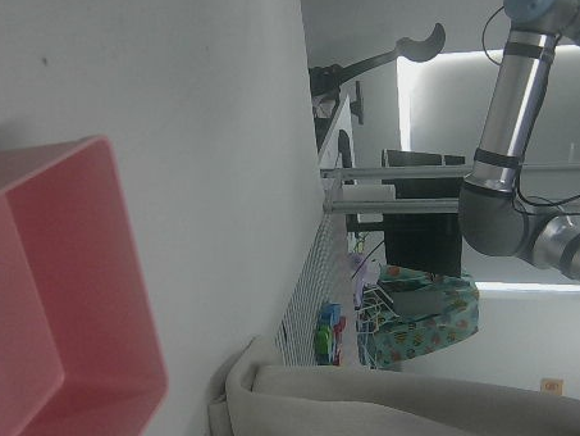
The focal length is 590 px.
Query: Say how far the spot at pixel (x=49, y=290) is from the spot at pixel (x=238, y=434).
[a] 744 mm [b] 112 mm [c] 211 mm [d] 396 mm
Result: d
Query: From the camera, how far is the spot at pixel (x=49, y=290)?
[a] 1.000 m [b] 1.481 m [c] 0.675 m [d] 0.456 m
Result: d
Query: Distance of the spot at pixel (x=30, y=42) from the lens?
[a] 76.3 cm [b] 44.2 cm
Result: b
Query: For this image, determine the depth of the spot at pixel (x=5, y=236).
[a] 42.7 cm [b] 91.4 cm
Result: a
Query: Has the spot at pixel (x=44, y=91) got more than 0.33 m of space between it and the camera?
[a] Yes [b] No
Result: a
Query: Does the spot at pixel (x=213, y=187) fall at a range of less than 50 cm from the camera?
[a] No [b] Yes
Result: a
